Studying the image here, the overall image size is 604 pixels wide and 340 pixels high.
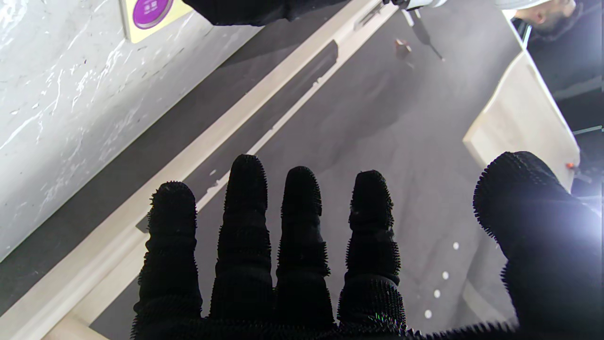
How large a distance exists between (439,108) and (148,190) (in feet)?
2.551

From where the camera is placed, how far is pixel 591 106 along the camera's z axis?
112.78 inches

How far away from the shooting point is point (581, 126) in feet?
9.793

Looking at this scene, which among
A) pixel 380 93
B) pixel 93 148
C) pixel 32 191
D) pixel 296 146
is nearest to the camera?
pixel 32 191

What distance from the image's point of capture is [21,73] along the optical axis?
182 mm

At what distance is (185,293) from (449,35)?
1.012 metres

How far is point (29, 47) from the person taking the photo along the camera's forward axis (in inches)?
6.81

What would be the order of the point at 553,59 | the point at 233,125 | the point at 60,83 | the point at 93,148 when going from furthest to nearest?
the point at 553,59 → the point at 233,125 → the point at 93,148 → the point at 60,83

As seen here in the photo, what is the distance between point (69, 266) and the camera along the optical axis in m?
0.388

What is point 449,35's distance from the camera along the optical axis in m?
0.812

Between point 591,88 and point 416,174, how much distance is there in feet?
12.426

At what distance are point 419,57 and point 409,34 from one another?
71mm

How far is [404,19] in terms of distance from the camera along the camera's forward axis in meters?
0.742

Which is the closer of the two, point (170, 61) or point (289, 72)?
point (170, 61)

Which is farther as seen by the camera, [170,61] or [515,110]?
[515,110]

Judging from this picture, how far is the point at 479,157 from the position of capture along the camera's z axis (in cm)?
80.5

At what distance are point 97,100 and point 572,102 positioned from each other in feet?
14.750

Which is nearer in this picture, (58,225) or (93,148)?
(93,148)

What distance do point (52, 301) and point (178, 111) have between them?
35.2 cm

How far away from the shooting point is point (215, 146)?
505 mm

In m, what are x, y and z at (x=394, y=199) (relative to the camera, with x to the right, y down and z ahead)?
(0.246, 0.066, 0.660)

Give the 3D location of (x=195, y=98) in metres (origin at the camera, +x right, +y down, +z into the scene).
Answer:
(-0.199, -0.144, 0.499)

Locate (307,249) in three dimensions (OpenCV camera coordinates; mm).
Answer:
(4, 31, 104)
